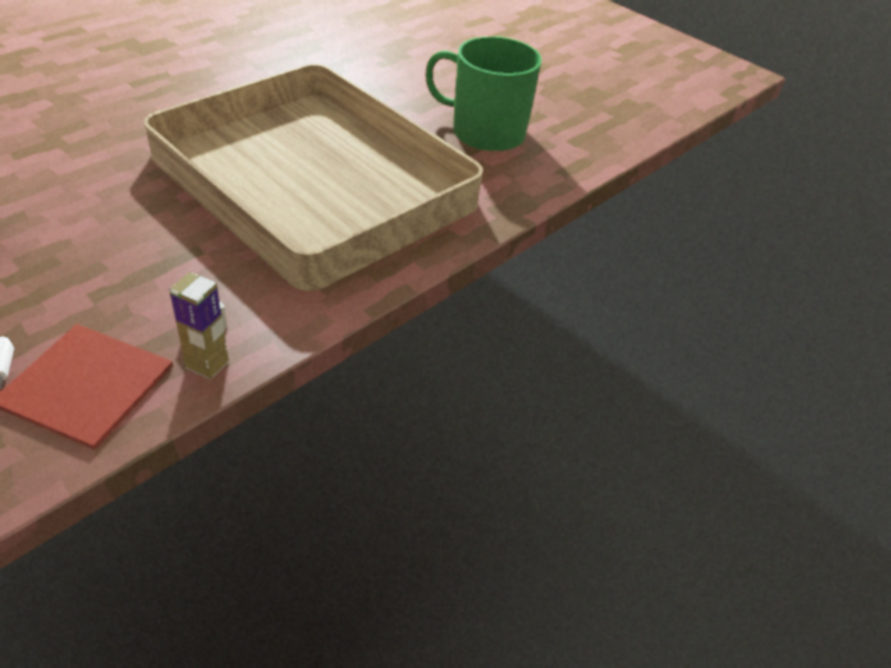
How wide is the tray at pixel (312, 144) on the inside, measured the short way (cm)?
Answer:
22
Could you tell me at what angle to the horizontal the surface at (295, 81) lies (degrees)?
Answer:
90
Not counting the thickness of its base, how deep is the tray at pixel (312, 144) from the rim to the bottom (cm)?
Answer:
4
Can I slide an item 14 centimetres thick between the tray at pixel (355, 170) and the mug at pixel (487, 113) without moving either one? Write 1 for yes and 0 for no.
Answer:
0
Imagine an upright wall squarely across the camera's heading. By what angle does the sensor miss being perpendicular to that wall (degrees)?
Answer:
45
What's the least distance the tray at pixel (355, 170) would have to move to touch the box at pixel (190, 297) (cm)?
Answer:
10
